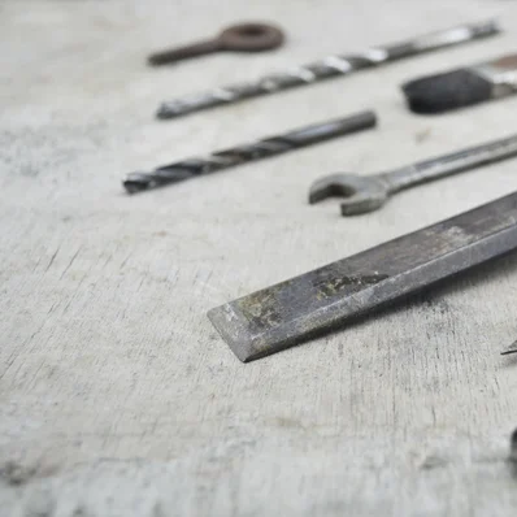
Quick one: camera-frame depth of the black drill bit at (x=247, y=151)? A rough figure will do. 37 cm
